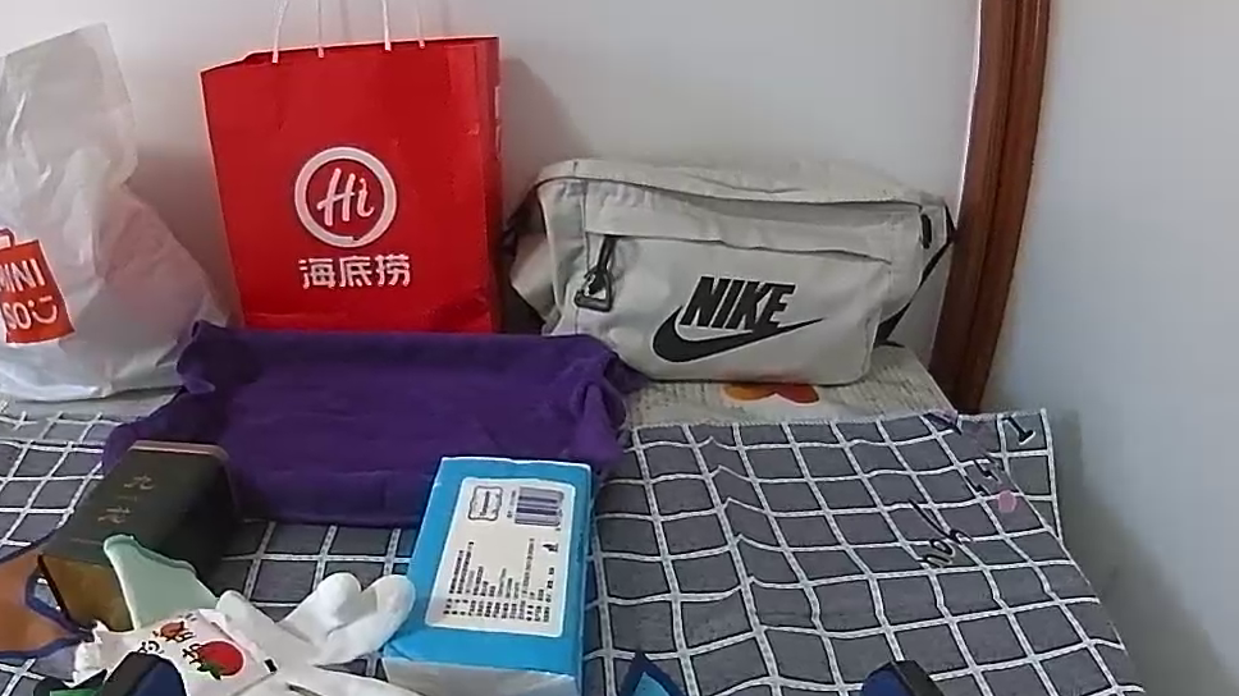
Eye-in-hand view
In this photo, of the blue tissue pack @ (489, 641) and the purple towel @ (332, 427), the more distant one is the purple towel.
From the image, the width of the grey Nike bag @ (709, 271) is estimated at 17.5 centimeters.
